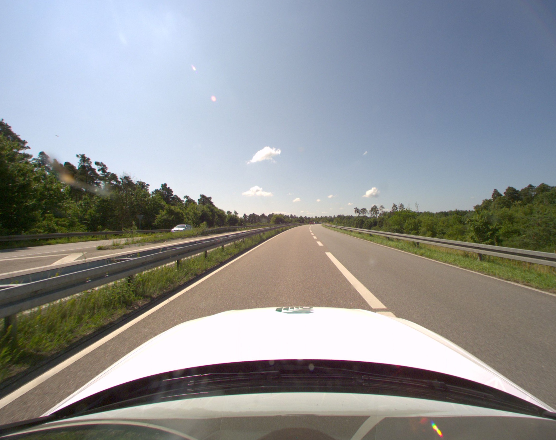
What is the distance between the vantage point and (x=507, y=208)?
49.0 metres

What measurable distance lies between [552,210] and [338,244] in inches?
1708

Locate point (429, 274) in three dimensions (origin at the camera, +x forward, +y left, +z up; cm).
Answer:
(626, -429, -151)

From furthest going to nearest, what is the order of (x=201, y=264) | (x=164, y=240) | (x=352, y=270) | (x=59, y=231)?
(x=59, y=231)
(x=164, y=240)
(x=201, y=264)
(x=352, y=270)

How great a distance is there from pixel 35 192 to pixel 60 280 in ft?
76.4

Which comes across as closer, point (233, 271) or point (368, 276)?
point (368, 276)

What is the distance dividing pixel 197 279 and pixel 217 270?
44.1 inches

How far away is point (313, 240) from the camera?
17.8m

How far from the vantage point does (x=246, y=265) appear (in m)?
8.12

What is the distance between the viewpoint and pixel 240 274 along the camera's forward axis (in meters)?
6.82

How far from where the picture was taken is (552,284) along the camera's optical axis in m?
4.65

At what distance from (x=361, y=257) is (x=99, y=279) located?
8443 mm

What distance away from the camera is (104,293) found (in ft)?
14.2

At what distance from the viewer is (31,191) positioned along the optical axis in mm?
18809

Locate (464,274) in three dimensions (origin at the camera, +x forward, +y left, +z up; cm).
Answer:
(617, -526, -151)

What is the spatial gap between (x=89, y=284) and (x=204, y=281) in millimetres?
2551

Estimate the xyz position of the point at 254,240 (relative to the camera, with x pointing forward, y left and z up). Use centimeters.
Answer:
(1663, 159, -147)

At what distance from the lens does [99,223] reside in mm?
44874

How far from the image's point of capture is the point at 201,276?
6605mm

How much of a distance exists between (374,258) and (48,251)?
1691 centimetres

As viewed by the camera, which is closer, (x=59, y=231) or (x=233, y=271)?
(x=233, y=271)

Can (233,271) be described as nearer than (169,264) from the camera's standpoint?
No

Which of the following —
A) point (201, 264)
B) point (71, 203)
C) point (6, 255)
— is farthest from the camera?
point (71, 203)
